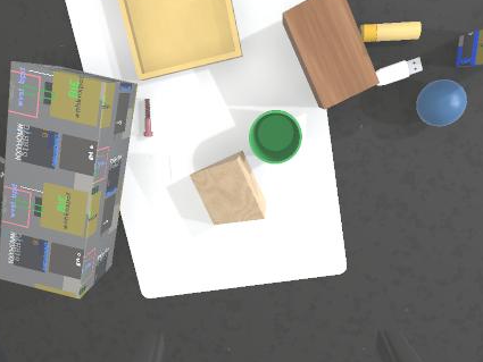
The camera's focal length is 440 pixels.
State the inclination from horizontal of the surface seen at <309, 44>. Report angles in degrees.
About 0°
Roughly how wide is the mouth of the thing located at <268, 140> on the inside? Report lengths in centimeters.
About 4 cm
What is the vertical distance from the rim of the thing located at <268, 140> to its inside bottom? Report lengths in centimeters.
About 4 cm
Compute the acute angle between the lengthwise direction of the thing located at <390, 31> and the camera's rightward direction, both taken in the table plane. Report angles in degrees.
About 2°
